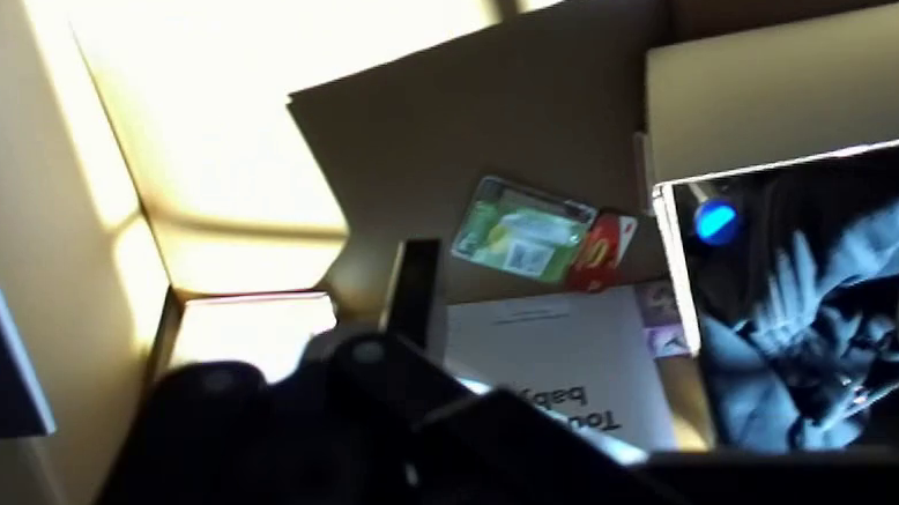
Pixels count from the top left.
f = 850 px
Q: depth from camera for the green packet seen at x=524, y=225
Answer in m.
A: 0.864 m
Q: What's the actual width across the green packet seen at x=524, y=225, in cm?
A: 12.2 cm
